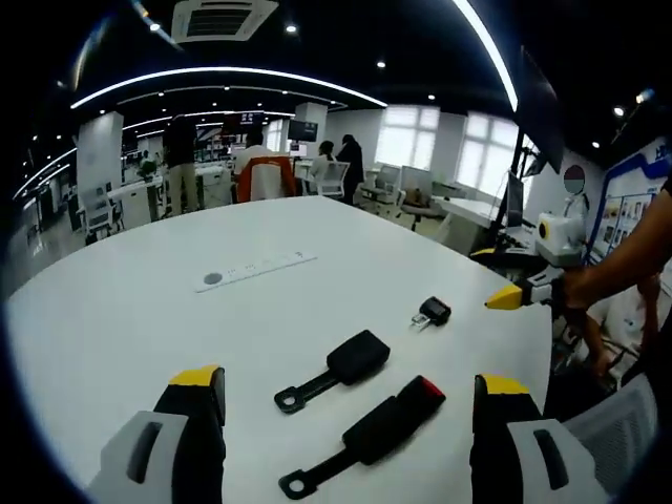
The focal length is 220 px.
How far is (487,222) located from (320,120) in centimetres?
553.2

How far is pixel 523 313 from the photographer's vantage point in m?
0.42

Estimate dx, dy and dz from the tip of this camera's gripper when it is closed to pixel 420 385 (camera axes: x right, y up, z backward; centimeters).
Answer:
(8.4, -7.6, -11.0)

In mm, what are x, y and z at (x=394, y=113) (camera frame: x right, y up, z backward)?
(1175, 3800, -4308)

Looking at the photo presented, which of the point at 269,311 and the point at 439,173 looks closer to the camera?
the point at 269,311

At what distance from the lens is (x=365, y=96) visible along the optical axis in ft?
13.03

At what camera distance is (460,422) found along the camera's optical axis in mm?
203

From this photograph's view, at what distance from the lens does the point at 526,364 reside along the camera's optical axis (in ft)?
0.93

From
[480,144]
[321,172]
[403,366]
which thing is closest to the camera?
[403,366]

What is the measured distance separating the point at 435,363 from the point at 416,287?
8.13 inches

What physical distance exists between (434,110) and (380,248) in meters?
4.87

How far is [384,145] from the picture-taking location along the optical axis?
4.76m

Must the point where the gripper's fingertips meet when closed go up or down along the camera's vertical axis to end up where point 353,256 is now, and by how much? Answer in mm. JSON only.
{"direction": "up", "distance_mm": 95}

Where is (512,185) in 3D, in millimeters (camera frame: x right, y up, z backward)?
(652, 335, -639)

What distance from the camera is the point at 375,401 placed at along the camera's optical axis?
23.1cm

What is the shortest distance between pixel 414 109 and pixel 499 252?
5.31 m

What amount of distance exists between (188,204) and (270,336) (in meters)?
2.55

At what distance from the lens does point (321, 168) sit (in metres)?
2.76

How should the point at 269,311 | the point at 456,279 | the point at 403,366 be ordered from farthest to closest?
1. the point at 456,279
2. the point at 269,311
3. the point at 403,366

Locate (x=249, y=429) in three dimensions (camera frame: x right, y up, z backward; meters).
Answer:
(-0.101, -0.167, -0.174)

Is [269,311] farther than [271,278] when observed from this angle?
No

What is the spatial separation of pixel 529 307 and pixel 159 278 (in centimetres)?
91.0

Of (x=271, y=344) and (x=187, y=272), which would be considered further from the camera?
(x=187, y=272)

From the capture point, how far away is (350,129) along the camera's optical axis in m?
5.27

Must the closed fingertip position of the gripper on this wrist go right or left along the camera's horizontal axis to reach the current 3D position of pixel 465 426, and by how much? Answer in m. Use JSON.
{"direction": "right", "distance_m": 0.146}

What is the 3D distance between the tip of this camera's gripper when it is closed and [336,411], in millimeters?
141

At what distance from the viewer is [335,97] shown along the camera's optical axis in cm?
433.0
